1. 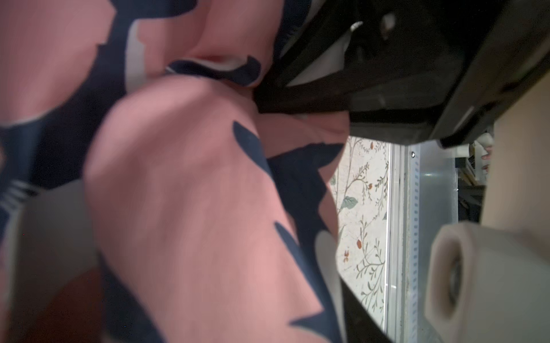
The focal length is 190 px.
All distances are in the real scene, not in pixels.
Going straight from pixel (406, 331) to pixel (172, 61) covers 393 mm.
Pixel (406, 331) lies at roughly 273 mm from the camera.
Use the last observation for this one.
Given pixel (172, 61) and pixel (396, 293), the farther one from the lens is pixel (396, 293).
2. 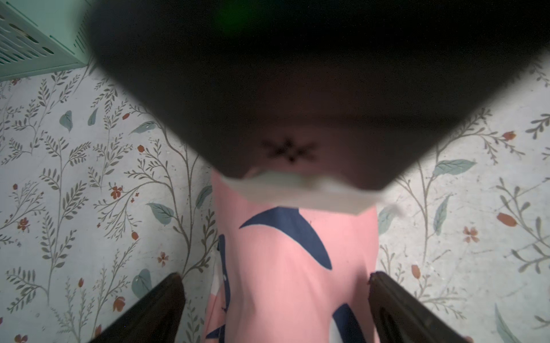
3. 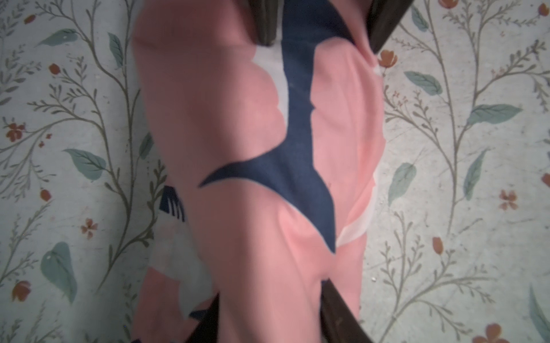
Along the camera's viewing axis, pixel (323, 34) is 84 mm out.
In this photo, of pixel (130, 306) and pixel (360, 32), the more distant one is pixel (130, 306).
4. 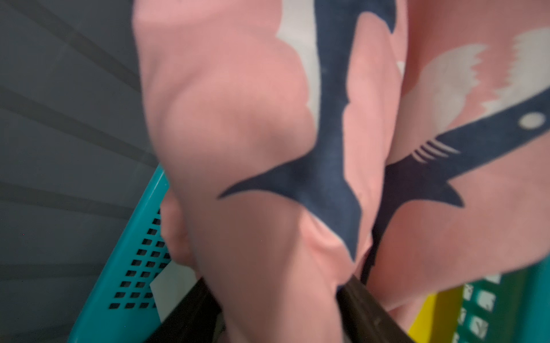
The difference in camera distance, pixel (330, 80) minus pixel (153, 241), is -146 mm.
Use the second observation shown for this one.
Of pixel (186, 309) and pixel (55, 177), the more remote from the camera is pixel (55, 177).
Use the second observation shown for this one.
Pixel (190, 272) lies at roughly 161 mm from the camera.
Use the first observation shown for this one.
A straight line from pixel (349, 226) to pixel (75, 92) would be 195 mm long.
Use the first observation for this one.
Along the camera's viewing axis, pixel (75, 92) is 55 mm out.
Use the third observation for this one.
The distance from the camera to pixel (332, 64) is 80 mm.
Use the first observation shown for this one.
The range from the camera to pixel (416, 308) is 300 mm.
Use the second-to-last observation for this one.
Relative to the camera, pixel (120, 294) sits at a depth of 112 mm.
